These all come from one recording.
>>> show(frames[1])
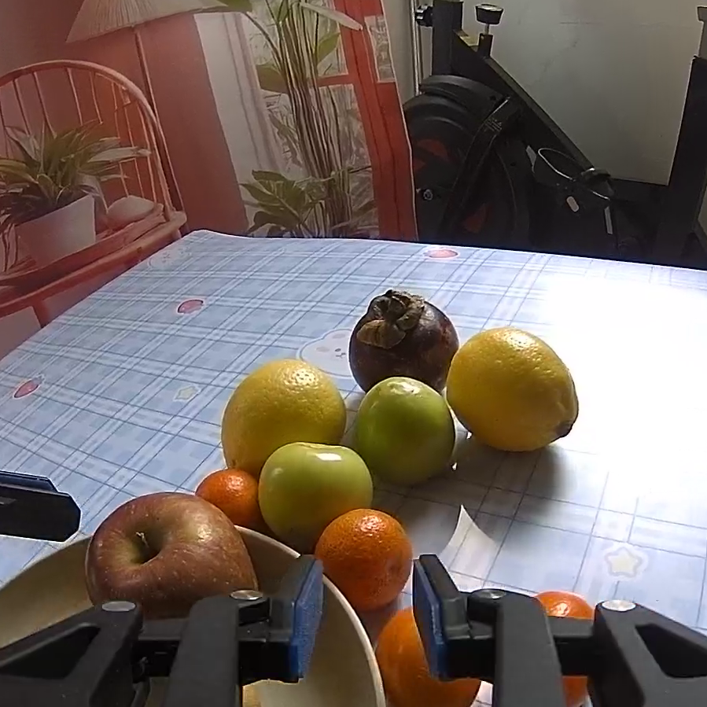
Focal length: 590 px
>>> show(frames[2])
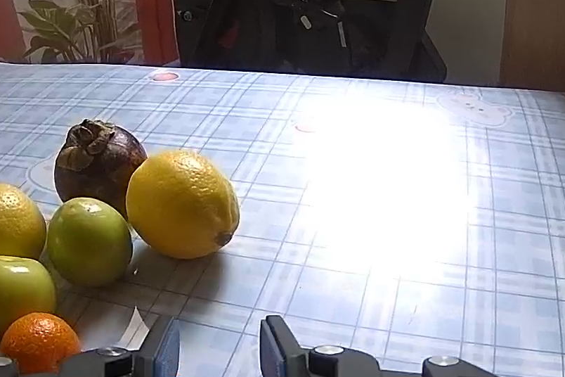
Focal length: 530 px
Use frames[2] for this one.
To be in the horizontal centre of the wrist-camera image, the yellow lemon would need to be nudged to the right.
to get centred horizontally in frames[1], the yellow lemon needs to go left.
